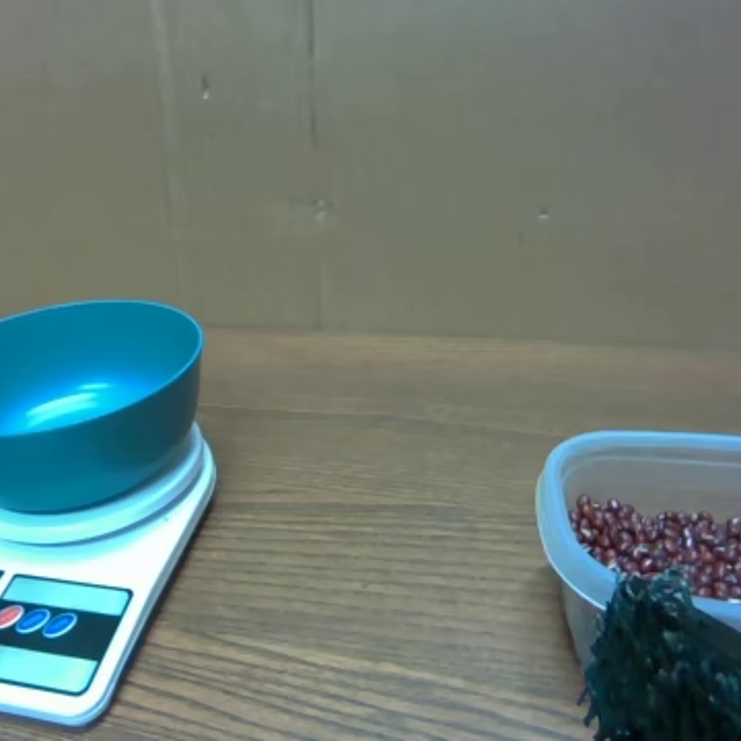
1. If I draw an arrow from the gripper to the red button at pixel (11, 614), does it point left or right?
Left.
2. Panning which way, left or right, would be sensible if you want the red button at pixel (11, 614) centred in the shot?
Left.
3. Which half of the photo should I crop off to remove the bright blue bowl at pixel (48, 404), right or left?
Left.
